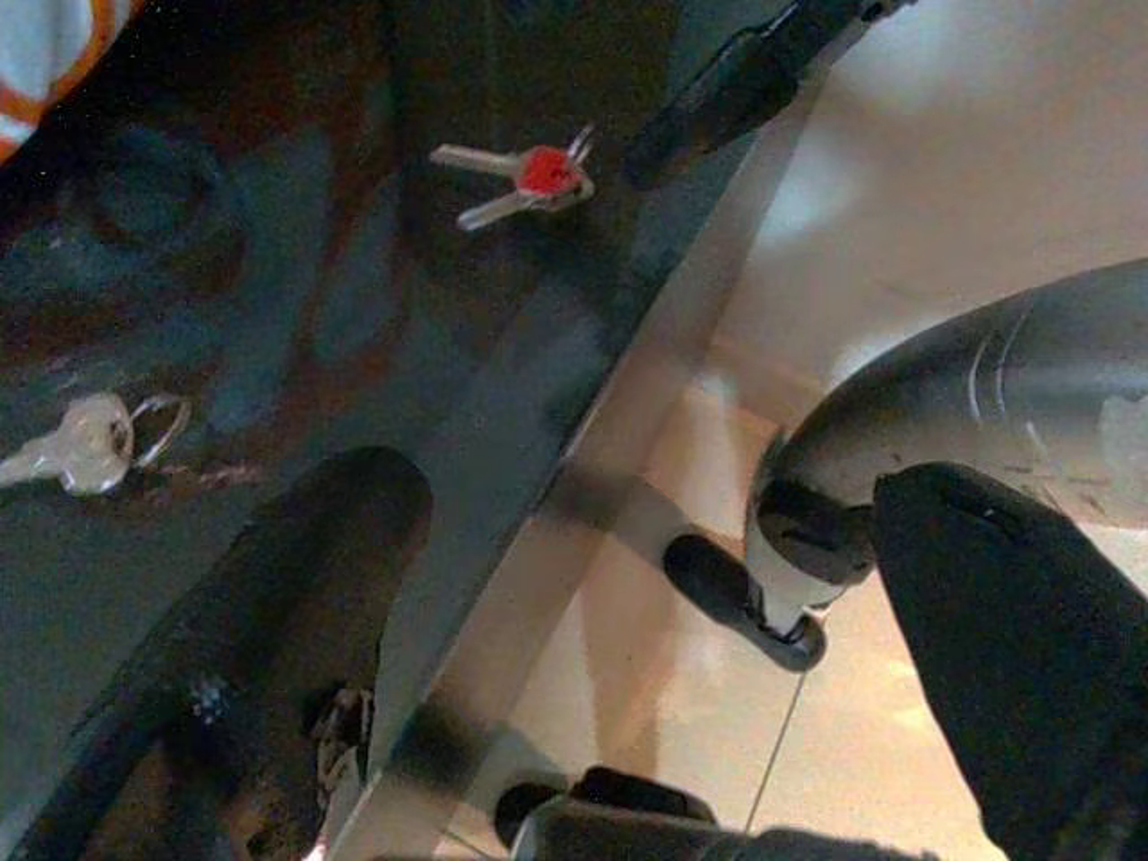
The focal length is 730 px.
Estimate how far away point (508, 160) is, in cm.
26.7
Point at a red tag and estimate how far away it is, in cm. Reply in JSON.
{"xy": [547, 174], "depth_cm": 26.4}
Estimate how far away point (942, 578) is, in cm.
8.7
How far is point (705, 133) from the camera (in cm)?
21.3
